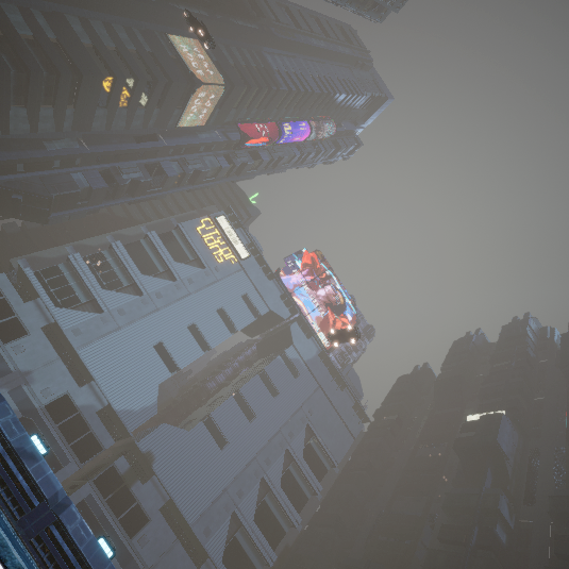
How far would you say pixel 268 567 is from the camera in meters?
46.3

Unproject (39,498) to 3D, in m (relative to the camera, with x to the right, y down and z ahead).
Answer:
(-11.28, 9.87, 15.23)

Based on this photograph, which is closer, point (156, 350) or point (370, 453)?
point (156, 350)

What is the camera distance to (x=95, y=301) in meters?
45.4

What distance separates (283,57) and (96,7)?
38.2 metres

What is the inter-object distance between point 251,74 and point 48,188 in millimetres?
38534

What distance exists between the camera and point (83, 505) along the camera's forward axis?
35.3 metres

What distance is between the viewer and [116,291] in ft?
156

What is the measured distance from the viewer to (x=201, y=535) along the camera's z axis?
4052 centimetres

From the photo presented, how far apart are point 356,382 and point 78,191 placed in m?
60.8

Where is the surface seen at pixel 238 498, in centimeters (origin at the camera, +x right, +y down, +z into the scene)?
(-623, 2909, 4499)

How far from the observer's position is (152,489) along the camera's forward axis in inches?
1561

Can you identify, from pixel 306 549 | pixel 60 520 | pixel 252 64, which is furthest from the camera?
pixel 252 64

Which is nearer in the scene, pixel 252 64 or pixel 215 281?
pixel 215 281

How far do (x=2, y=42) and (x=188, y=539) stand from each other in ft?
195

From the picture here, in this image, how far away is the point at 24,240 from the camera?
5621 cm

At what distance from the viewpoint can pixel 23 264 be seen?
44497 millimetres

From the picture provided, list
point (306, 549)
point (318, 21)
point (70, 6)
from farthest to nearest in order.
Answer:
point (318, 21)
point (306, 549)
point (70, 6)

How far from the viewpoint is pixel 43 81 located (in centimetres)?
3598

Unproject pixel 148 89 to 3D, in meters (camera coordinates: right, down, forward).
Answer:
(-18.18, -25.83, 46.39)

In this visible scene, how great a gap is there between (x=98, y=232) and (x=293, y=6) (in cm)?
6253

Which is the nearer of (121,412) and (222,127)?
(121,412)

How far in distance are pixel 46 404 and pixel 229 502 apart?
1009 inches
